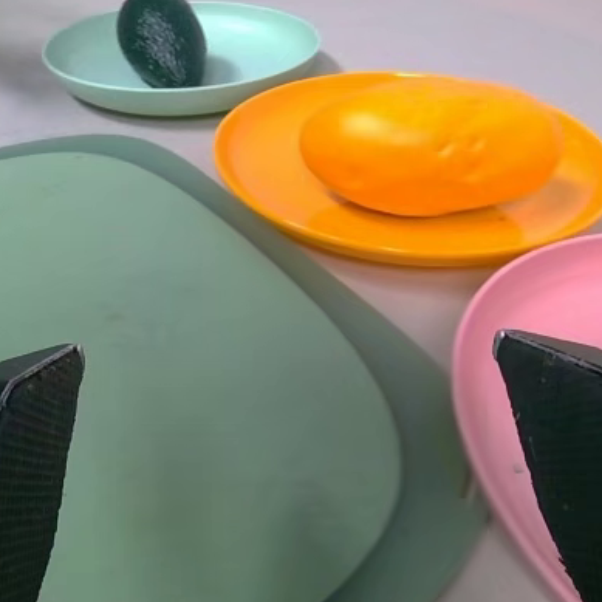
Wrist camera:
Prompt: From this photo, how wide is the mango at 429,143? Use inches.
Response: 2.4

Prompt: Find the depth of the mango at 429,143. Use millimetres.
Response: 244

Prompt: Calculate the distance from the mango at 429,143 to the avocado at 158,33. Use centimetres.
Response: 20.5

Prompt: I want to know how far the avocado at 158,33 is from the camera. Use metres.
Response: 0.369

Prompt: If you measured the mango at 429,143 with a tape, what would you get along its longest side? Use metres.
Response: 0.109

